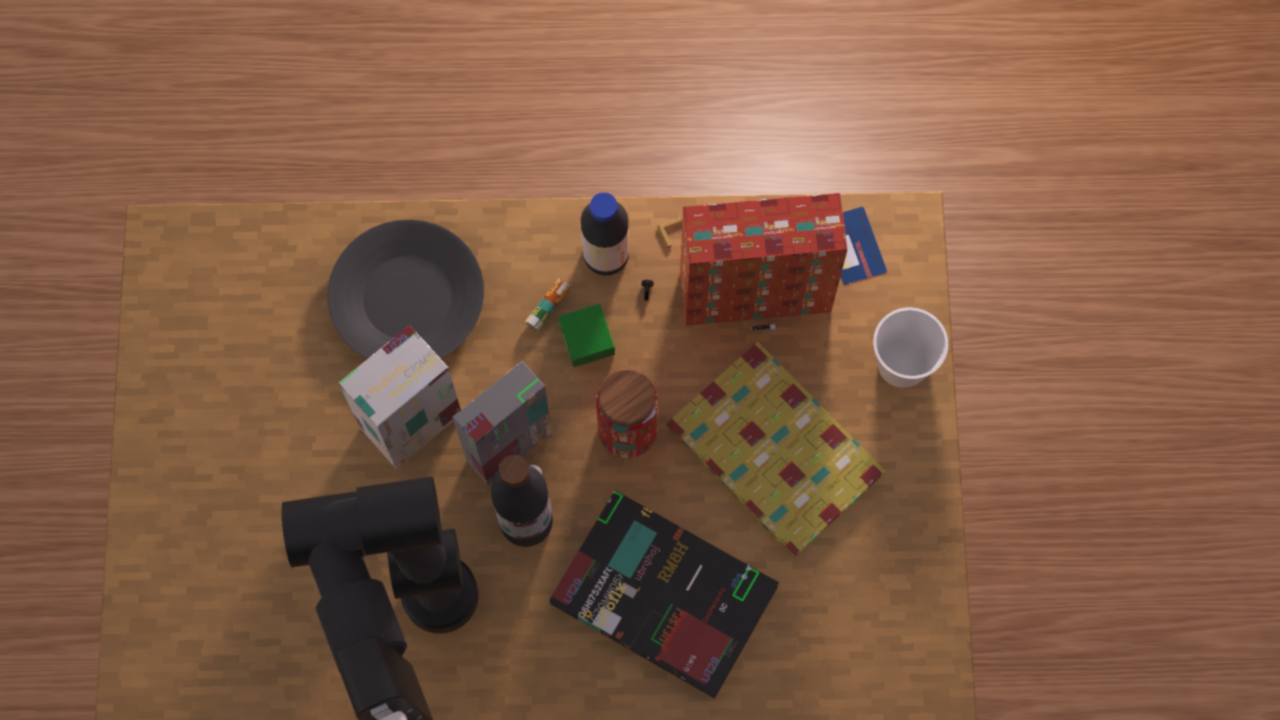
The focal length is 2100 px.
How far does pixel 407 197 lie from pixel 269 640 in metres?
1.165

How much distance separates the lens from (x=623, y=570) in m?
2.304

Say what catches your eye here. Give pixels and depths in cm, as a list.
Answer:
- bottle [605,235]: 232.2 cm

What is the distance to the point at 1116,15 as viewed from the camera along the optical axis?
341.6 cm

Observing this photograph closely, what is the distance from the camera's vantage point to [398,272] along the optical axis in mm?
2430

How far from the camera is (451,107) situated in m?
3.370

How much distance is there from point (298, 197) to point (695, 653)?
1.338 metres

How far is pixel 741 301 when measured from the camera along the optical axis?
2.350 metres

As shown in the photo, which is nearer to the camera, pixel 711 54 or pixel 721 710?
pixel 721 710

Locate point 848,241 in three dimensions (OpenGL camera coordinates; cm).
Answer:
(24.3, 13.8, -244.4)

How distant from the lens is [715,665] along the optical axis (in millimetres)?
2272

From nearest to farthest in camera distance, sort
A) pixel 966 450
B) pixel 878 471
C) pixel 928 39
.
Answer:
pixel 878 471, pixel 966 450, pixel 928 39

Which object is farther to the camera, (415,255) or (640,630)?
(415,255)

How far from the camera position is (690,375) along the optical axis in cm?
239.6

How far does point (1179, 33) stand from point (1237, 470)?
2.405 feet

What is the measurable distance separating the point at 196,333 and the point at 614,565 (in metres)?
0.557

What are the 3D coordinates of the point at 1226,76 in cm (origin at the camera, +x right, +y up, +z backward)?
(94.7, 45.8, -338.3)

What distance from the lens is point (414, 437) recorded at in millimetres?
2320
